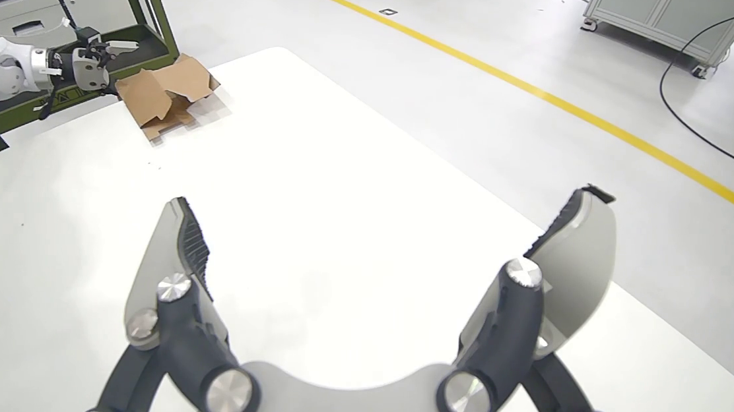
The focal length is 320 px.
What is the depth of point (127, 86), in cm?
54.0
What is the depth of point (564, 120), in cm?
159.0
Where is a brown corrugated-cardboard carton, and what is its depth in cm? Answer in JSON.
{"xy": [159, 96], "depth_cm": 51.5}
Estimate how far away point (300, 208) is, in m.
0.43
